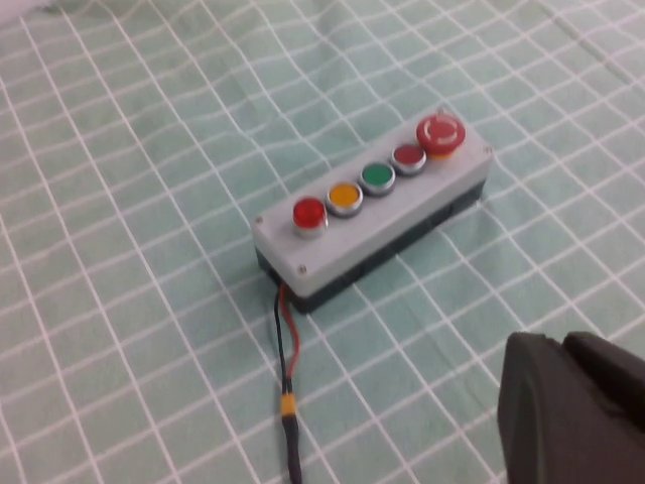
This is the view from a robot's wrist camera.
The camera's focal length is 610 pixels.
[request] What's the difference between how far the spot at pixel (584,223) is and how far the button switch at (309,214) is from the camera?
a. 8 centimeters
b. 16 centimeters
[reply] a.
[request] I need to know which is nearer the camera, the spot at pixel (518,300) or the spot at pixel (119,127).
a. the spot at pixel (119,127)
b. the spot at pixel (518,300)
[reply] b.
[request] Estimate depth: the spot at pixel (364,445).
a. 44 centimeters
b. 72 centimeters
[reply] a.
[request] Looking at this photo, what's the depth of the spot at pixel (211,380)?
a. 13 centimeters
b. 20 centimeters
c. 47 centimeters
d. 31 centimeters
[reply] c.
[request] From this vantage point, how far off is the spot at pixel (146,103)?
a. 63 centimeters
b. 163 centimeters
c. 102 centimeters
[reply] a.
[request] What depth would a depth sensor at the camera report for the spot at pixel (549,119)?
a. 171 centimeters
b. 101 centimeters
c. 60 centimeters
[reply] c.
